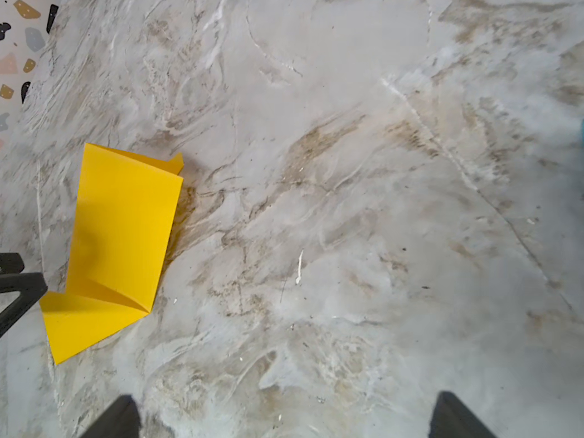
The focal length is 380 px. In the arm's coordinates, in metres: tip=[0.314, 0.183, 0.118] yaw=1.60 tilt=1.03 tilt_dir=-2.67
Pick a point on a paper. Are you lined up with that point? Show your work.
Paper: pixel (118, 225)
Going straight down, the gripper lands at: (412, 396)
Gap right in the image ≈ -0.207 m
Gap up in the image ≈ 0.112 m
Image right, in the arm's axes = (cos(yaw), sin(yaw)) = (cos(1.60), sin(1.60)) = (-0.029, 1.000)
Image up, in the arm's axes = (-sin(yaw), cos(yaw)) = (-1.000, -0.029)
Move = gap right × image right + gap up × image up = -0.207 × (-0.029, 1.000) + 0.112 × (-1.000, -0.029) = (-0.106, -0.210) m
New position = tip + move = (0.314, 0.183) + (-0.106, -0.210) = (0.208, -0.027) m
Distance to move = √((-0.106)² + (-0.210)²) = 0.235 m
Lined up (within 0.02 m)? 0.235 ≥ 0.02, so no
